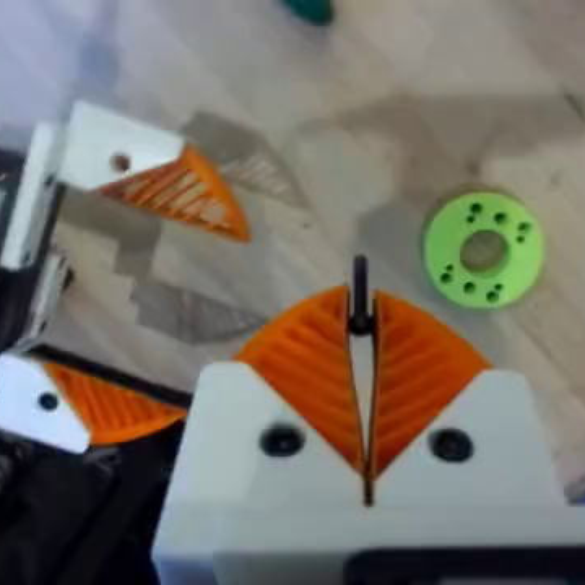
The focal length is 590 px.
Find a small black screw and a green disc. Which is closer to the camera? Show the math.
Small black screw: at (283, 437), depth ≈ 14.0 cm
Green disc: at (481, 286), depth ≈ 45.1 cm
Comparison: 14.0 < 45.1
Closer: small black screw
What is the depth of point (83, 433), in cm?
30.8
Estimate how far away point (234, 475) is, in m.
0.127
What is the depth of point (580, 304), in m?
0.471
